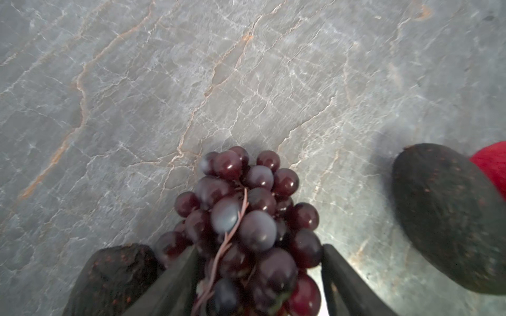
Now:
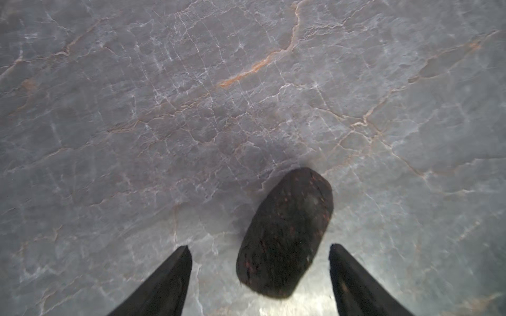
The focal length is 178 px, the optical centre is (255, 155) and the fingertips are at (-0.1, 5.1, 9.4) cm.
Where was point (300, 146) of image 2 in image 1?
[127, 212]
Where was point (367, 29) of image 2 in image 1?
[150, 69]
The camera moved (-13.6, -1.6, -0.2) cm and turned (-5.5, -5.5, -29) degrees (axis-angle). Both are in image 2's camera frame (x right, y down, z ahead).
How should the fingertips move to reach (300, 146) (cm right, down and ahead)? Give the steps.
In image 1: (127, 212)
Lens distortion: small
Corrected for the turn = (127, 212) rotated by (5.5, 5.5, 29) degrees = (145, 132)
Disparity in x = 145 - 300 = -155 px
Pixels from centre = 145 - 255 = -110 px
Depth = (focal length · move right - pixels from centre · move ahead) / disparity = (178 · (-13.6) - (-110) · (-0.2)) / (-155) = (-2420.8 - 22) / (-155) = -2442.8 / (-155) = 15.8 cm
Right of the camera = (x - centre x) · depth / focal length = (300 - 255) · 15.8 / 178 = 4.0 cm
Down from the camera = (y - centre y) · depth / focal length = (146 - 155) · 15.8 / 178 = -0.8 cm
Offset = (right, down, depth) - fingertips = (4.0, -0.8, 15.8) - (-0.1, 5.1, 9.4) = (4.1, -5.9, 6.4) cm
Would the fingertips close on that exact spot? no
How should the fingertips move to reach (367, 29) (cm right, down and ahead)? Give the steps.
In image 1: (150, 69)
Lens distortion: small
Corrected for the turn = (150, 69) rotated by (5.5, 5.5, 29) degrees = (225, 13)
Disparity in x = 225 - 367 = -142 px
Pixels from centre = 225 - 255 = -30 px
Depth = (focal length · move right - pixels from centre · move ahead) / disparity = (178 · (-13.6) - (-30) · (-0.2)) / (-142) = (-2420.8 - 6) / (-142) = -2426.8 / (-142) = 17.1 cm
Right of the camera ≈ 10.8 cm
Down from the camera ≈ -11.4 cm
Offset = (right, down, depth) - fingertips = (10.8, -11.4, 17.1) - (-0.1, 5.1, 9.4) = (10.9, -16.5, 7.7) cm
Would the fingertips close on that exact spot? no
